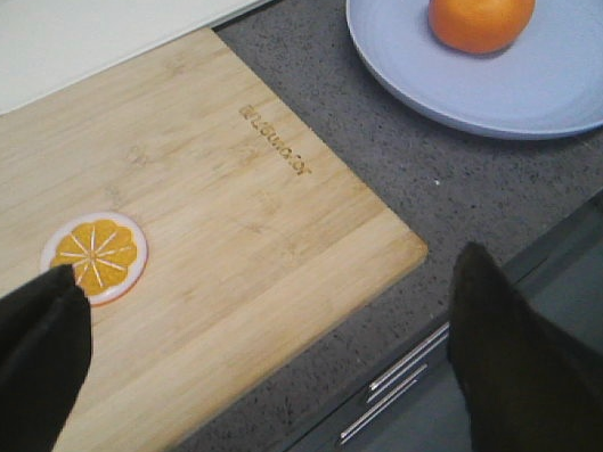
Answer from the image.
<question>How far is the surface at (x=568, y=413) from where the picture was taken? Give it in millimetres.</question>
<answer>approximately 75 millimetres</answer>
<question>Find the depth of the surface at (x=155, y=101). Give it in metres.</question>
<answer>approximately 0.371 metres</answer>
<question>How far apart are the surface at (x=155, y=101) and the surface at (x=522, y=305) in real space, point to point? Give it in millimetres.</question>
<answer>approximately 326 millimetres</answer>
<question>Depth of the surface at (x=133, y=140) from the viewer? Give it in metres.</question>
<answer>approximately 0.354 metres</answer>
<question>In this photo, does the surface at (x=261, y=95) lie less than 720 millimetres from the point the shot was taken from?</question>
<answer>yep</answer>
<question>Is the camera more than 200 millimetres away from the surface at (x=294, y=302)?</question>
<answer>yep</answer>
